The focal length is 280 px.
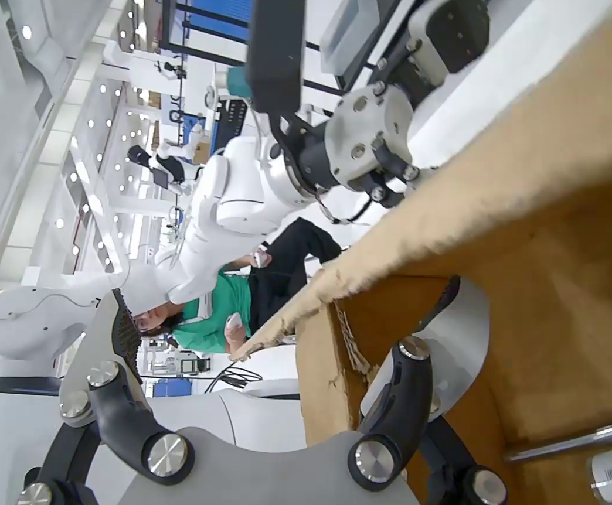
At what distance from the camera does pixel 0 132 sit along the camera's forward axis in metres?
2.79

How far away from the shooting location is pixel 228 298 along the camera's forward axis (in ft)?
3.88

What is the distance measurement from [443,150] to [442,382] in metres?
0.32

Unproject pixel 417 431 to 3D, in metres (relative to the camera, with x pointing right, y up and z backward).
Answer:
(0.026, -0.043, -0.066)

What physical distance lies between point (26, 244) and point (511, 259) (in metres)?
4.45

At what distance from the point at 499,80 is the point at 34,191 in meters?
4.67

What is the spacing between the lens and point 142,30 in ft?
14.80

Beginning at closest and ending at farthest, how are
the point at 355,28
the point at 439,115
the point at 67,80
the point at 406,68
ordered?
1. the point at 406,68
2. the point at 439,115
3. the point at 355,28
4. the point at 67,80

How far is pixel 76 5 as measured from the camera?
3518mm

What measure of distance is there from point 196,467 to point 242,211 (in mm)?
264

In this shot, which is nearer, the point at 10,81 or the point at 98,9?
the point at 10,81

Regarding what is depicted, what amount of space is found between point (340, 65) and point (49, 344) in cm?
149.0

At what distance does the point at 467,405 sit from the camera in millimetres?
242

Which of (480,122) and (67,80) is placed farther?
(67,80)

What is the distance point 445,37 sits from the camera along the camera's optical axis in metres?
0.19

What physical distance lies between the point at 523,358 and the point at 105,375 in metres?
0.30

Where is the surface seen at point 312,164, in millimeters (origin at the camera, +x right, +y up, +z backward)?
(2, 74, -244)

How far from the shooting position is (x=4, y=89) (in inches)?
109.48

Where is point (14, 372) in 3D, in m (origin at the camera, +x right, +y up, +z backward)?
(-0.418, -0.172, -0.346)

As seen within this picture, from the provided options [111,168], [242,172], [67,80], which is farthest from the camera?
[111,168]

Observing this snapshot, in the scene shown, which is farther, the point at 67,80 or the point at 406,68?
the point at 67,80

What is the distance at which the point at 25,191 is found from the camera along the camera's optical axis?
3.13 metres

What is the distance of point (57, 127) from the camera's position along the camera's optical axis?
350.6cm
